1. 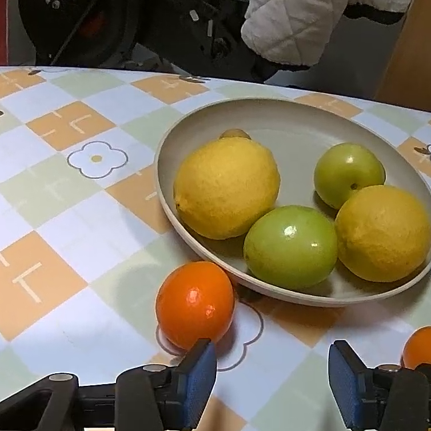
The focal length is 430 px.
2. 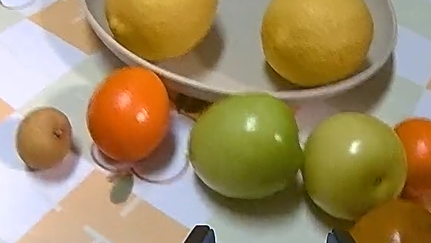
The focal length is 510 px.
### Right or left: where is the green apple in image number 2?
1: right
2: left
1: right

